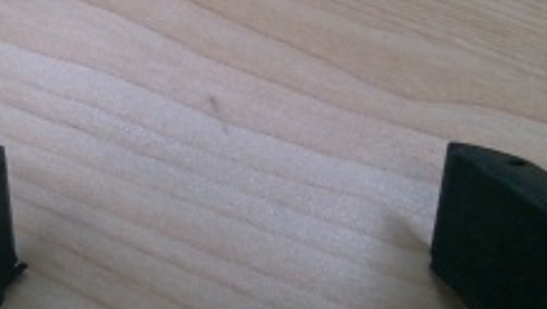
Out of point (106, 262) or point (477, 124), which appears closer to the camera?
point (106, 262)

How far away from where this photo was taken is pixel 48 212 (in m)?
0.102

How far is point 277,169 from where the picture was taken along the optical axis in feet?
0.375

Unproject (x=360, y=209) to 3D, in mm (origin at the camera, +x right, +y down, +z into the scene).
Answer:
(16, 11, 113)

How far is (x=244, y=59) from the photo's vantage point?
0.413 feet

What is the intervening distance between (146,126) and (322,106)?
39 millimetres

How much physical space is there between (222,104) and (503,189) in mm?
60

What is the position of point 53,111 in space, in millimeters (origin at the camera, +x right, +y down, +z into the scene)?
(-47, -9, 112)

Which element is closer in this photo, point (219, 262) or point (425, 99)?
point (219, 262)

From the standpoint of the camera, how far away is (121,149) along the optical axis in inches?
4.36

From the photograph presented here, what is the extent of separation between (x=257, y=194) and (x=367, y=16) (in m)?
0.056

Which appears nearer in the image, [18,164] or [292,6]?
[18,164]

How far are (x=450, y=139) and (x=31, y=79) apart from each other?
0.303 feet

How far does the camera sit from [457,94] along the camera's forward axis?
131mm

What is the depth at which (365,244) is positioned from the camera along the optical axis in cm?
11.0

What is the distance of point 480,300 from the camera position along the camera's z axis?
0.085m

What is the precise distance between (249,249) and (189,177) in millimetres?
19

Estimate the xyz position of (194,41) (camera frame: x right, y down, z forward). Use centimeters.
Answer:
(-1.9, -2.7, 12.6)

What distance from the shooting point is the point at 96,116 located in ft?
0.371

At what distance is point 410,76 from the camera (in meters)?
0.131

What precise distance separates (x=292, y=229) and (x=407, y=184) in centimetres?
2.6
